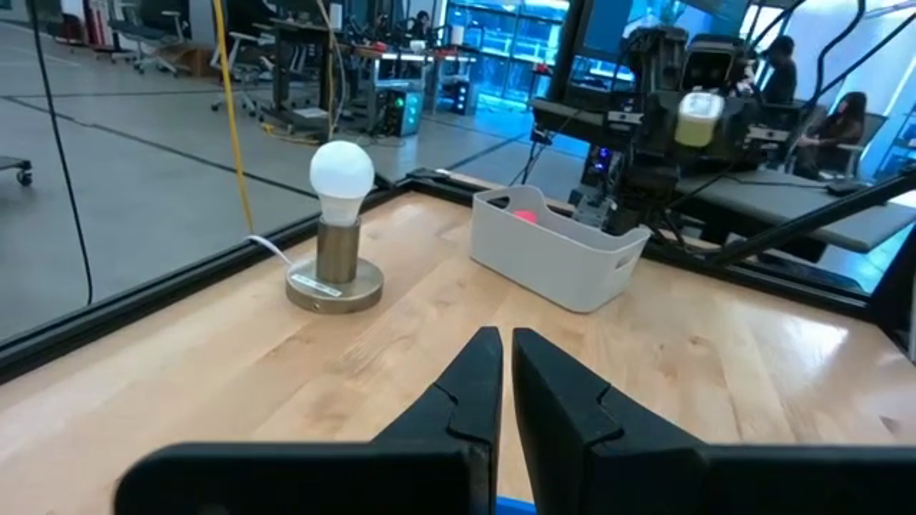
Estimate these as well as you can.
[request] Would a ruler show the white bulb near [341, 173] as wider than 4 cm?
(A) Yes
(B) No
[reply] (A) Yes
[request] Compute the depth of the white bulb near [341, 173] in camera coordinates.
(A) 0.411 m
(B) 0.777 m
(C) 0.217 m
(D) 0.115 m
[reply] (A) 0.411 m
